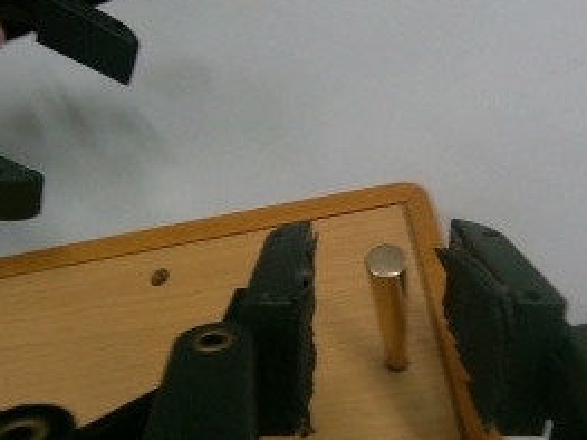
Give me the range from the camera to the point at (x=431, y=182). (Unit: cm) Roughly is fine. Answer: Roughly 18 cm.
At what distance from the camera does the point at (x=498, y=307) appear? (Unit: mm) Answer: Roughly 68 mm.
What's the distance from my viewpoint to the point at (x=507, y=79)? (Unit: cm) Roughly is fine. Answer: Roughly 21 cm.
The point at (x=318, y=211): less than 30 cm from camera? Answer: Yes.
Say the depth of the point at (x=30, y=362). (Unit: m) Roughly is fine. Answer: Roughly 0.14 m.
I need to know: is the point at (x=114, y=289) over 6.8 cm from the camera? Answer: Yes.
